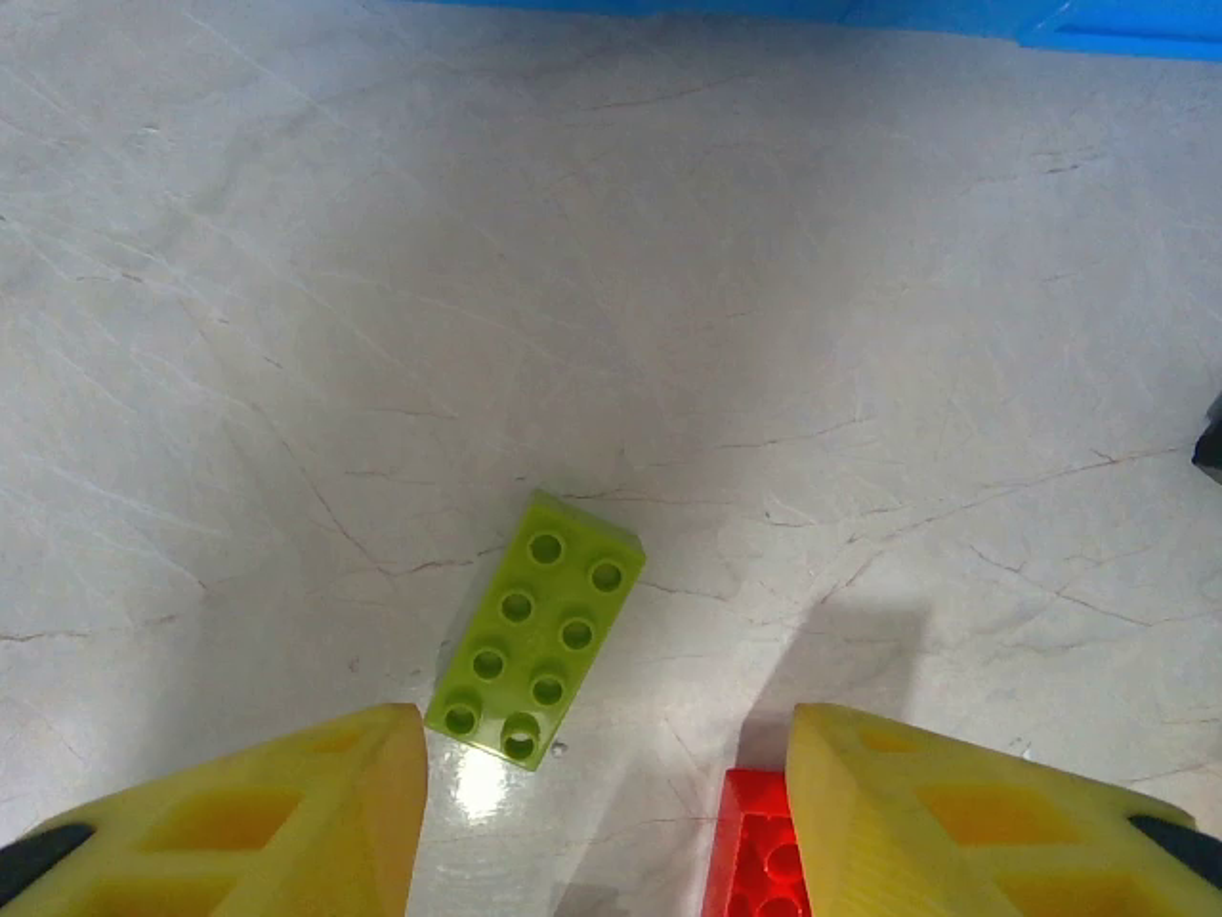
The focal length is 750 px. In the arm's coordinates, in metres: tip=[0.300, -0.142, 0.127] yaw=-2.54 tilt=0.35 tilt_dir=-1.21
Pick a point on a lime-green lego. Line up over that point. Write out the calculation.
Lime-green lego: pixel (569, 568)
Spot straight below the gripper: (570, 563)
Gap right in the image ≈ -0.001 m
Gap up in the image ≈ -0.001 m
Image right, in the arm's axes = (cos(yaw), sin(yaw)) = (cos(-2.54), sin(-2.54)) = (-0.824, -0.566)
Image up, in the arm's axes = (-sin(yaw), cos(yaw)) = (0.566, -0.824)
Move = gap right × image right + gap up × image up = -0.001 × (-0.824, -0.566) + (-0.001) × (0.566, -0.824) = (0.000, 0.001) m
Target = tip + move = (0.300, -0.142) + (0.000, 0.001) = (0.300, -0.141) m
Length of the move = √(0.000² + 0.001²) = 0.001 m
Lined up to begin with (within 0.02 m)? 0.001 < 0.02, so yes
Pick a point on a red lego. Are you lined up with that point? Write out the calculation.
Red lego: pixel (757, 864)
Spot straight below the gripper: (570, 563)
Gap right in the image ≈ 0.048 m
Gap up in the image ≈ -0.082 m
Image right, in the arm's axes = (cos(yaw), sin(yaw)) = (cos(-2.54), sin(-2.54)) = (-0.824, -0.566)
Image up, in the arm's axes = (-sin(yaw), cos(yaw)) = (0.566, -0.824)
Move = gap right × image right + gap up × image up = 0.048 × (-0.824, -0.566) + (-0.082) × (0.566, -0.824) = (-0.086, 0.040) m
Target = tip + move = (0.300, -0.142) + (-0.086, 0.040) = (0.214, -0.102) m
Length of the move = √((-0.086)² + 0.040²) = 0.095 m
Lined up (within 0.02 m)? 0.095 ≥ 0.02, so no
